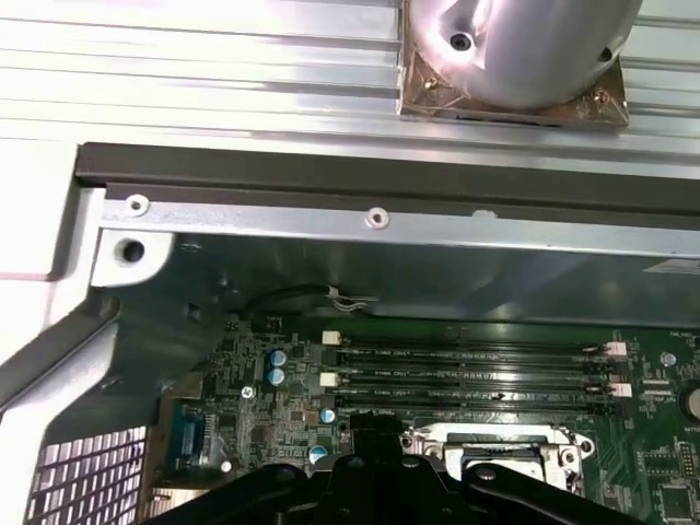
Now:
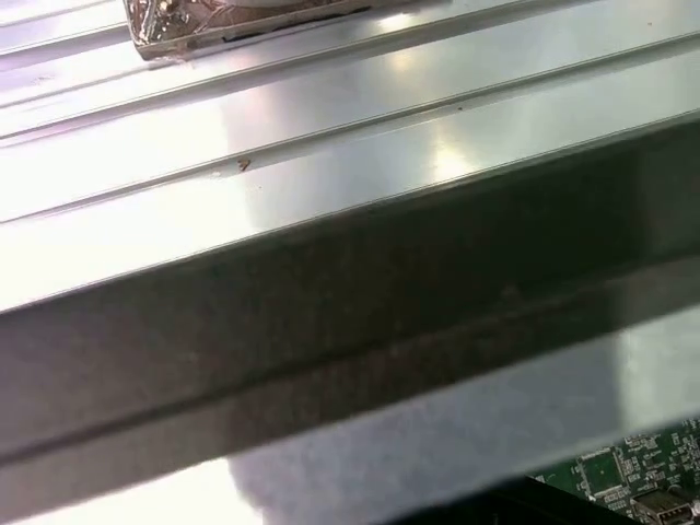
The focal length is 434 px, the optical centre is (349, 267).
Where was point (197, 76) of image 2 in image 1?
[432, 133]
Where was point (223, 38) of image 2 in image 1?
[457, 116]
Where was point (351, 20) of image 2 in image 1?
[544, 130]
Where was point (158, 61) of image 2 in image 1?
[408, 117]
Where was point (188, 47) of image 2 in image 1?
[433, 114]
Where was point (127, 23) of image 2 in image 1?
[400, 88]
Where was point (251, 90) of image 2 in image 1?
[465, 153]
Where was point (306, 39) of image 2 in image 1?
[511, 133]
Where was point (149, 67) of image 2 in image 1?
[400, 119]
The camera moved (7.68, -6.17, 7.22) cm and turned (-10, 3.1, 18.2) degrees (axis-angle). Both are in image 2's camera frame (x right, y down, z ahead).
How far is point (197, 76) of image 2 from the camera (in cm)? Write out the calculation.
Match in image 1: (432, 133)
Lens distortion: small
Without the rotation = (432, 133) rotated by (10, -3.1, -18.2) degrees = (352, 29)
Shift in x = 352 - 197 = 155 px
Pixels from centre = 352 - 349 = 3 px
Depth = (focal length * move right - pixels from centre * move ahead) / shift = (434 * 7.68 - 3 * 7.22) / 155 = (3333.12 - 21.66) / 155 = 3311.46 / 155 = 21.4 cm
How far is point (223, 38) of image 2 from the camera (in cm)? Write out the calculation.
Match in image 1: (457, 116)
Lens distortion: small
Without the rotation = (457, 116) rotated by (10, -3.1, -18.2) degrees = (372, 2)
Shift in x = 372 - 223 = 149 px
Pixels from centre = 372 - 349 = 23 px
Depth = (focal length * move right - pixels from centre * move ahead) / shift = (434 * 7.68 - 23 * 7.22) / 149 = (3333.12 - 166.06) / 149 = 3167.06 / 149 = 21.3 cm
